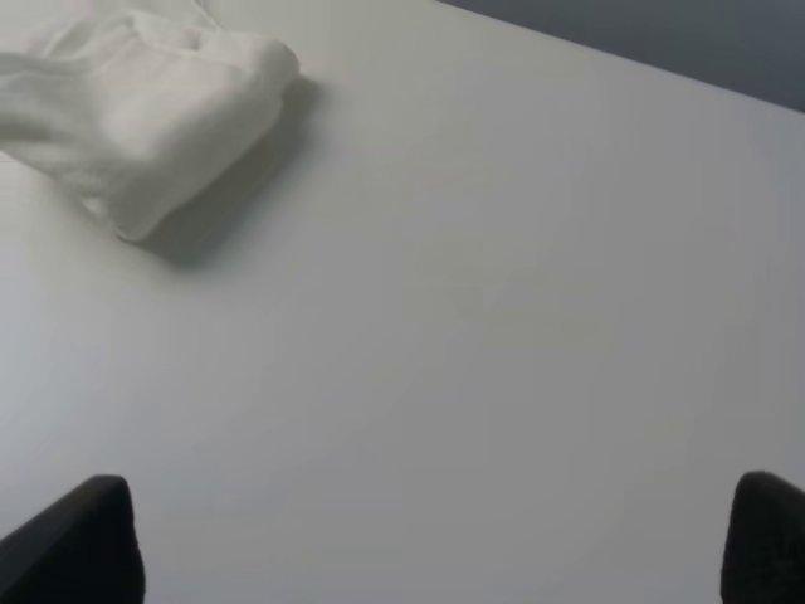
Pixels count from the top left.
**if the hand moves 0.3 m straight ahead, does it still fall short of the towel at (x=140, y=113)
Return a boolean.**
True

**To grab the towel at (x=140, y=113), do I steer left or right?**
Left

